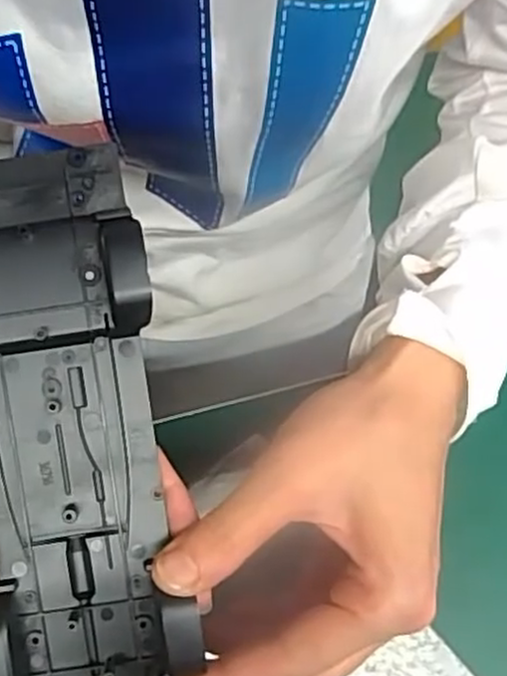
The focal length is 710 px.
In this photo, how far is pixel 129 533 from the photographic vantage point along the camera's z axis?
0.819 ft

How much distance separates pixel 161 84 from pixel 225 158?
0.152 ft

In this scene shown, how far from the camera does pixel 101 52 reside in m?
0.270

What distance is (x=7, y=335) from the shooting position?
0.242 meters

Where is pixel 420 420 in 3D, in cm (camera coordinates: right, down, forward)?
(5.7, 3.1, 26.3)

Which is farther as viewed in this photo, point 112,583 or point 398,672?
point 398,672

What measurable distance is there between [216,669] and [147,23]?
23.0 cm

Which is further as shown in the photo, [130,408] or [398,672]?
[398,672]

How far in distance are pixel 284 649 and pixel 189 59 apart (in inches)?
8.52

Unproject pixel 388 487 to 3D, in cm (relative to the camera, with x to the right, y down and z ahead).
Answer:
(4.4, 5.2, 24.7)

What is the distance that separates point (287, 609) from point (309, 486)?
0.311 feet

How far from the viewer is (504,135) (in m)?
0.352

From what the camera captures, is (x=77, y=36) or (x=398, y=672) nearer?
(x=77, y=36)

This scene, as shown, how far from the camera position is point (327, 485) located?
0.244m

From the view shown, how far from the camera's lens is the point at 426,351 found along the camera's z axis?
276 mm

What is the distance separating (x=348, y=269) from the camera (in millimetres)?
541

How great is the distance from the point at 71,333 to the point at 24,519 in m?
0.069

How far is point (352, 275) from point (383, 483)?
31.5cm

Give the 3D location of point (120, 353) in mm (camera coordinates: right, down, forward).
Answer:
(-49, 6, 253)

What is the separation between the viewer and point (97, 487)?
9.80 inches

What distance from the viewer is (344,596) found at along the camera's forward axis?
0.243 metres
